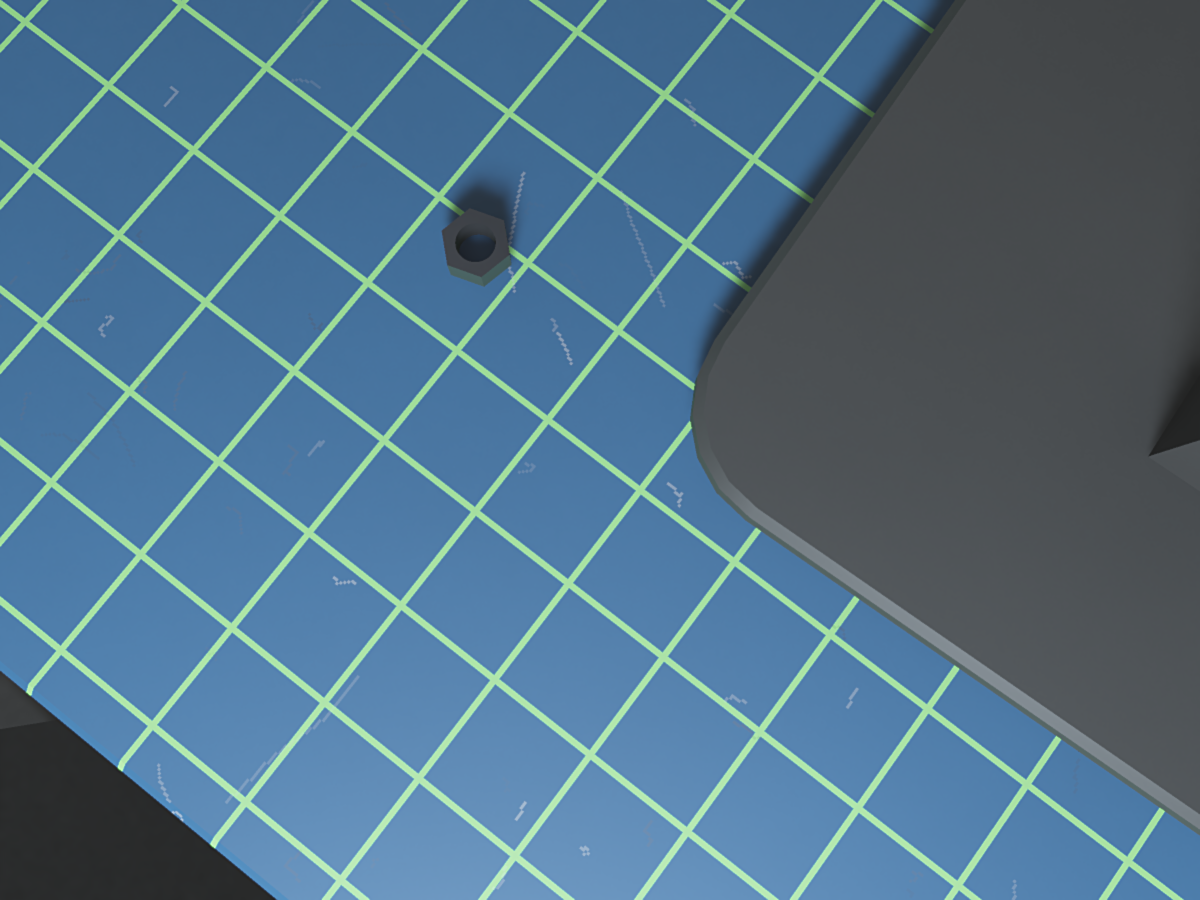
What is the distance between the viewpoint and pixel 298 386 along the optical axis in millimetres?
235

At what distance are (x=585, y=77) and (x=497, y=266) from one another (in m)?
0.048

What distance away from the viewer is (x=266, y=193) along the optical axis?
24.1 centimetres

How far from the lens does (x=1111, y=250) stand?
23.1 centimetres

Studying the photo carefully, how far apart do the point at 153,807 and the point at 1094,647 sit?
85.6cm

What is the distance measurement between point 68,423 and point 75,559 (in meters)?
0.028

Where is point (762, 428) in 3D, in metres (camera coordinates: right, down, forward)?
(0.032, -0.004, 0.224)

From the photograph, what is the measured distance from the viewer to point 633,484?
9.15 inches

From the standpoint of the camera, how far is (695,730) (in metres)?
0.225

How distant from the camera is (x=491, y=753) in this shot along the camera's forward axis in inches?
8.80

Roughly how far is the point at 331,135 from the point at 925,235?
4.93 inches

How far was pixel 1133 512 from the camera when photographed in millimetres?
223

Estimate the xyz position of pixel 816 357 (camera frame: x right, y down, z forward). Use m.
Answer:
(0.043, -0.018, 0.227)

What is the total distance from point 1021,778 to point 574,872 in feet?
0.292

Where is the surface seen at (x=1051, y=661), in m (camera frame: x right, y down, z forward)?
(0.086, 0.040, 0.218)

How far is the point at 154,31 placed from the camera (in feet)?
0.809

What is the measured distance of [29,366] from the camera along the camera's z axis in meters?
0.235

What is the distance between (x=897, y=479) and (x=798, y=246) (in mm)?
50
